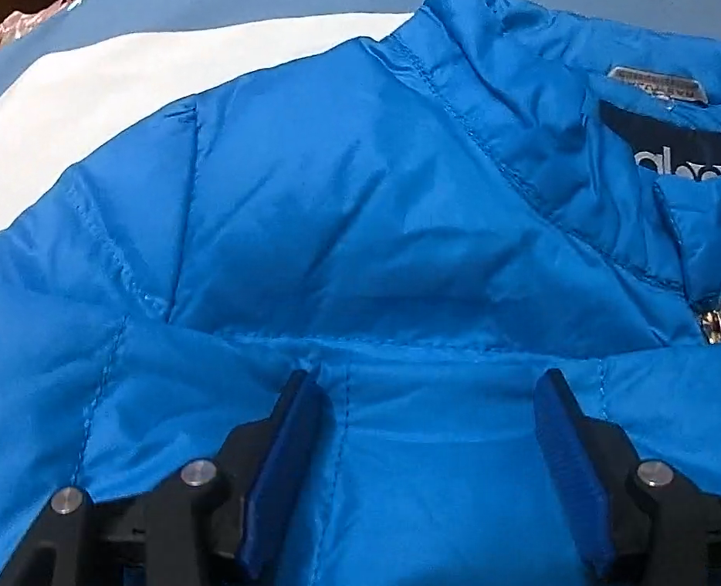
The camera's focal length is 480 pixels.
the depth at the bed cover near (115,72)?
Looks like 19.0 centimetres.
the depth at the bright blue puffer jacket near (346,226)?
Looks like 11.2 centimetres.
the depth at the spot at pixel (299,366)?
Looks like 11.2 centimetres.
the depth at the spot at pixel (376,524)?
Looks like 9.4 centimetres.
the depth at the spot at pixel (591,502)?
Looks like 7.0 centimetres.
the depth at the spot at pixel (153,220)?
Looks like 12.0 centimetres.
